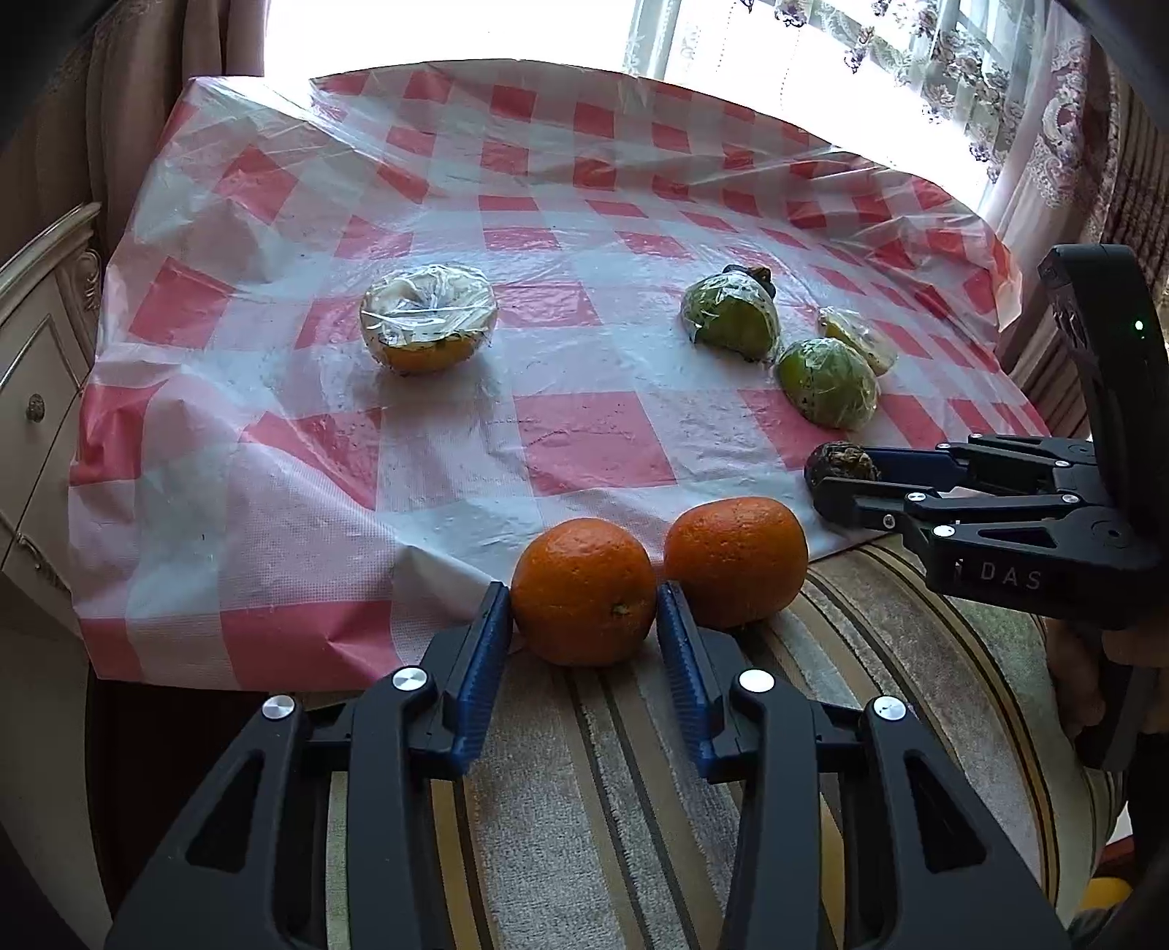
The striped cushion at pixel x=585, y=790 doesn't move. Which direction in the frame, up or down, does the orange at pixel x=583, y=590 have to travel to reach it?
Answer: down
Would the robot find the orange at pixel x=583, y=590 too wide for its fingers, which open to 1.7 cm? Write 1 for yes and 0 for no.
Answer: 1
